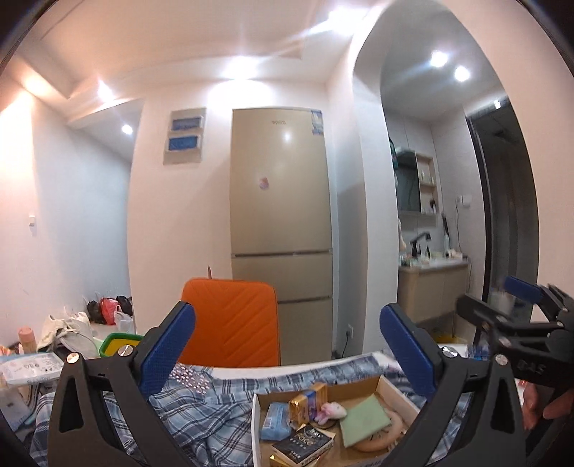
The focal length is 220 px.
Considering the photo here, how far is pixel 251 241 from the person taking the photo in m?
1.074

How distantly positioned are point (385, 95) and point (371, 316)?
1.905 meters

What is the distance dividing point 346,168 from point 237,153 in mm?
807

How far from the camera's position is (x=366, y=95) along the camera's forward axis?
49.39 inches

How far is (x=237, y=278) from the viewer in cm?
106.4

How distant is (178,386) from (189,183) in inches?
58.42

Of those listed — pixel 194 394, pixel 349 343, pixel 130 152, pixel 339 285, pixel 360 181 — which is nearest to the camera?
pixel 194 394

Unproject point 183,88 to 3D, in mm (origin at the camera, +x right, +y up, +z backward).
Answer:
(-928, 1360, -1484)

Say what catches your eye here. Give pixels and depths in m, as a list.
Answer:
- orange chair [230,323]: 0.644 m
- plaid cloth [201,413]: 0.262 m
- fridge [282,230]: 1.096 m

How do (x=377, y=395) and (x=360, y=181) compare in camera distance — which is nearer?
(x=377, y=395)

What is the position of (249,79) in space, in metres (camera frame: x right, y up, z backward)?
(-0.329, 1.426, -1.572)

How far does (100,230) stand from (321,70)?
3289 mm

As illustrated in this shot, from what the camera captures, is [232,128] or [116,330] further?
[116,330]

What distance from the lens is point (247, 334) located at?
24.54 inches

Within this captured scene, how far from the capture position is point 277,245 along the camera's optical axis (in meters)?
1.093

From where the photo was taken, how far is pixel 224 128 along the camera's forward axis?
60.90 inches

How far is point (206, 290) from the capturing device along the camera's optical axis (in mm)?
682

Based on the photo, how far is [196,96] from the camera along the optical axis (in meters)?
1.505
